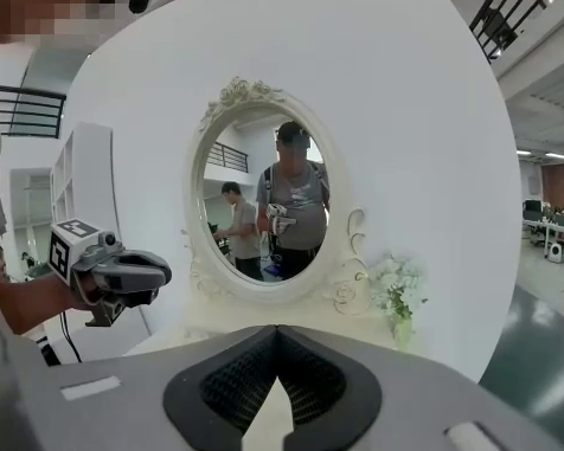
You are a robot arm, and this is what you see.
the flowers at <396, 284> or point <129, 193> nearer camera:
The flowers at <396, 284>
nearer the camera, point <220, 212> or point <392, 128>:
Point <392, 128>
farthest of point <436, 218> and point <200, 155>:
Point <200, 155>
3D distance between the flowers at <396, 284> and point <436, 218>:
222 mm
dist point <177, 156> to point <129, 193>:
483 mm
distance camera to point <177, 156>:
656 mm
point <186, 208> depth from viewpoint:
653 mm
